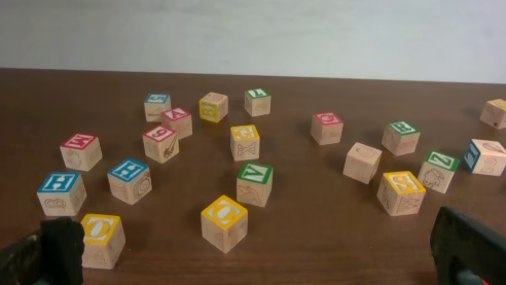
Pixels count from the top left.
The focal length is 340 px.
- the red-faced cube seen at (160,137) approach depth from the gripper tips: 273 millimeters
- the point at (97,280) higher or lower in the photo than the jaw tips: lower
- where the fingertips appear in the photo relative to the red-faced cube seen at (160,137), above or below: below
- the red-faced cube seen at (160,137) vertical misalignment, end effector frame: 125 millimeters down
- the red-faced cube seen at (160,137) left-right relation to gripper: left
